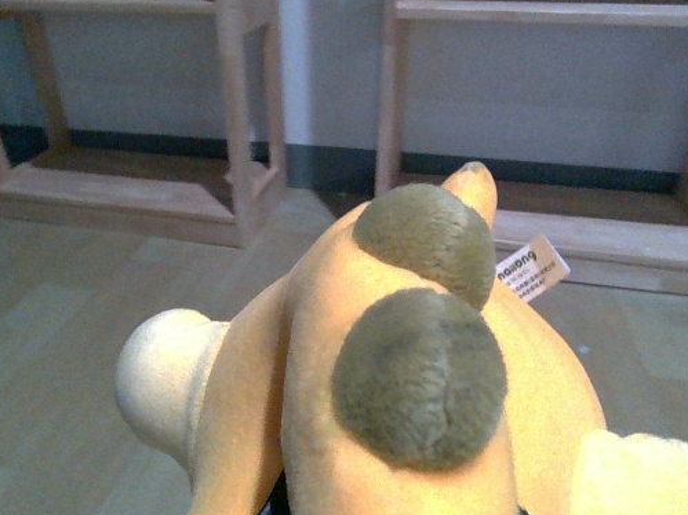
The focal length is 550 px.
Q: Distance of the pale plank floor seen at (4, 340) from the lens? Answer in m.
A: 0.868
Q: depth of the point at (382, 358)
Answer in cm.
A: 6.3
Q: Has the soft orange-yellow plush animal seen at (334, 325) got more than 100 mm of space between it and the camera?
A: no
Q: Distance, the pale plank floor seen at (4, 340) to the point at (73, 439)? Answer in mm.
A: 270
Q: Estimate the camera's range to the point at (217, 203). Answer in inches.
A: 45.6
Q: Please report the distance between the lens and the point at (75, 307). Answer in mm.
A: 937
